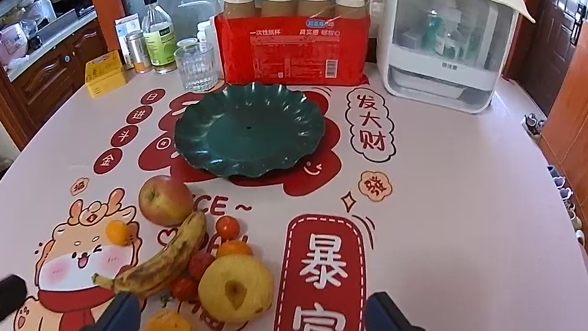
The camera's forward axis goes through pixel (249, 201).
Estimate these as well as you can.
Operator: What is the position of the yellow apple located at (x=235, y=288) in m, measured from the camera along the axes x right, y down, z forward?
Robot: (-0.015, 0.072, 0.271)
